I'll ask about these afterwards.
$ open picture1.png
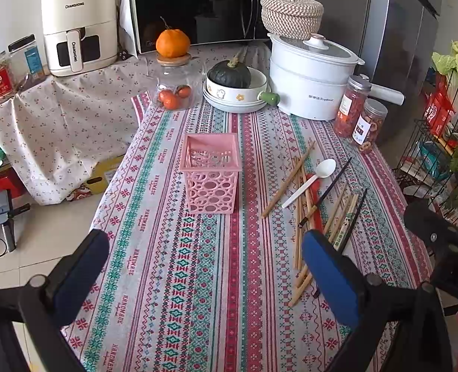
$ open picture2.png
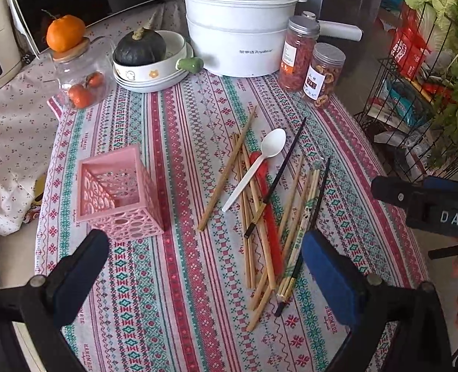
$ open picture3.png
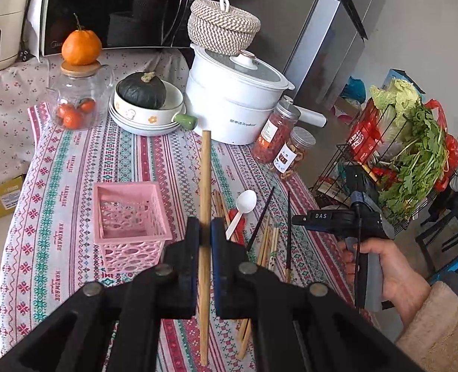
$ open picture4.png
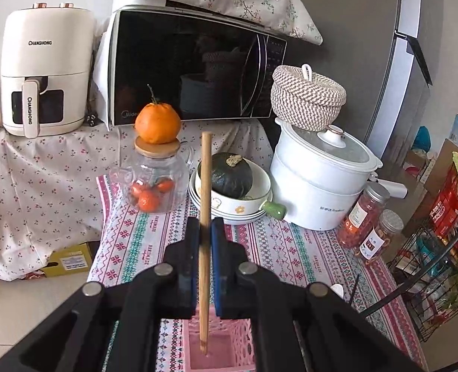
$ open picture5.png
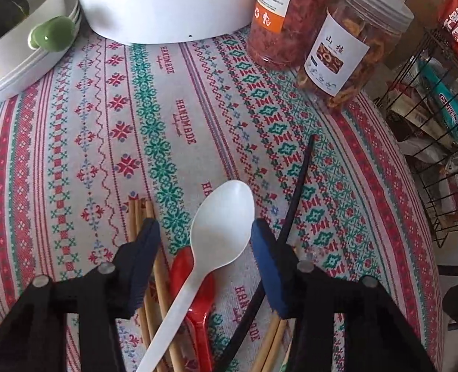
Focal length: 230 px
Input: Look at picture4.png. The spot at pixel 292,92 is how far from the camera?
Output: 40.0 cm
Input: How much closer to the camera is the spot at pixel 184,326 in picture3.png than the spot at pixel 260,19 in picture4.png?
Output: 18.0 cm
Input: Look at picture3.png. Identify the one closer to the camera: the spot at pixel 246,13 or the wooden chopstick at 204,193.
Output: The wooden chopstick at 204,193
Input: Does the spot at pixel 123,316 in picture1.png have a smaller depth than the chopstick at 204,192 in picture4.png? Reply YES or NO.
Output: NO
